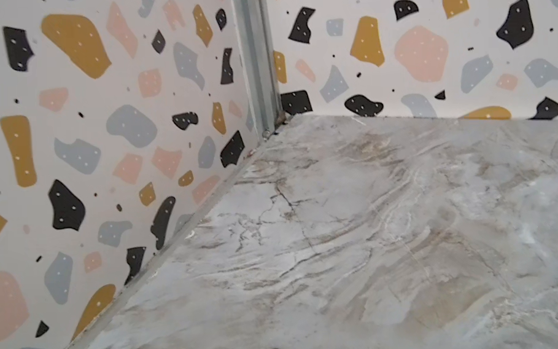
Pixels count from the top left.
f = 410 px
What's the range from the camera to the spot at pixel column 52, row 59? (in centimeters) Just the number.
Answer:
32.4
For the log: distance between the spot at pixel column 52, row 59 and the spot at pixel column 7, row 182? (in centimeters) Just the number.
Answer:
9.6
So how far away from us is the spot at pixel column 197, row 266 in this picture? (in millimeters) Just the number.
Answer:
325
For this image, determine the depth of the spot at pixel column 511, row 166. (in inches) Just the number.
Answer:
14.8
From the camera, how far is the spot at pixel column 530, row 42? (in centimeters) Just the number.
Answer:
45.3
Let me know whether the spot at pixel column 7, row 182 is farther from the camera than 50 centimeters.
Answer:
no
